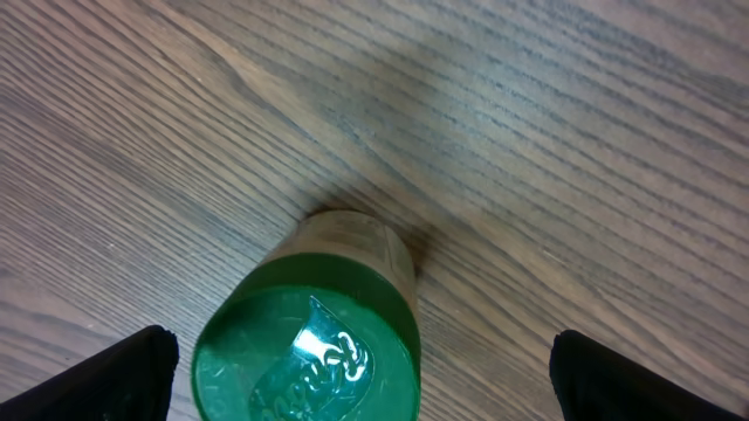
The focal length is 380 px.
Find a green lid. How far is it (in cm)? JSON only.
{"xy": [308, 351], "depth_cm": 9.9}
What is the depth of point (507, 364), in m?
0.19
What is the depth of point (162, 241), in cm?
19.1
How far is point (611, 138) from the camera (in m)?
0.16
